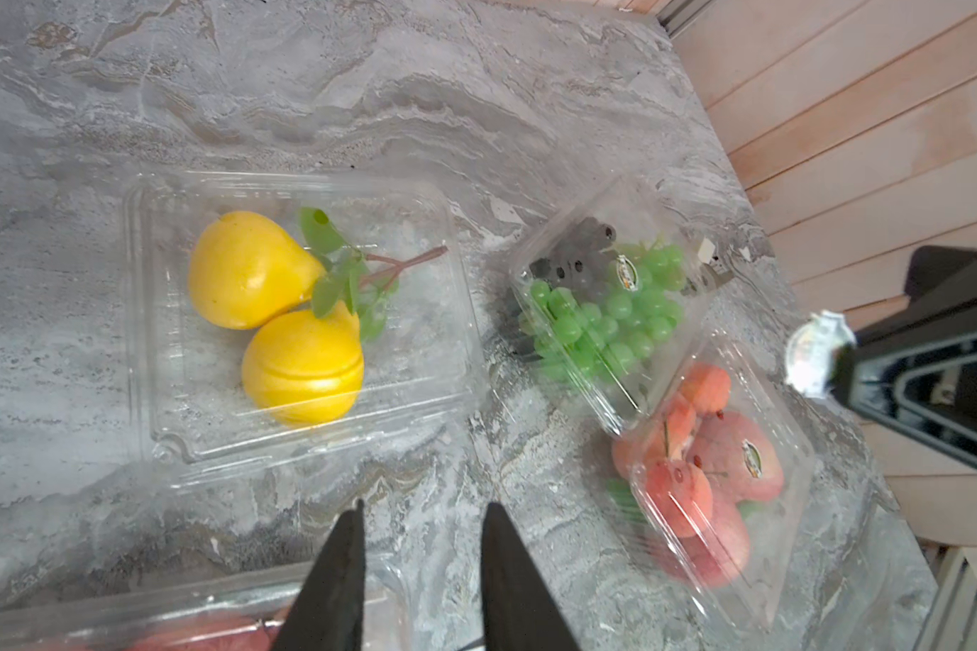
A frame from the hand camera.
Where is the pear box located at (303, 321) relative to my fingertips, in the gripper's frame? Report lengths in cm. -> left 5.8 cm, down 4.5 cm and forward 13.4 cm
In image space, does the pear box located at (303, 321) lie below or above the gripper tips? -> above
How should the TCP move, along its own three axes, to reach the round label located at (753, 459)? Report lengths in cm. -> right 22.7 cm, down 17.6 cm and forward 16.9 cm
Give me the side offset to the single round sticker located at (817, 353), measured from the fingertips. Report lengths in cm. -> right 11.9 cm
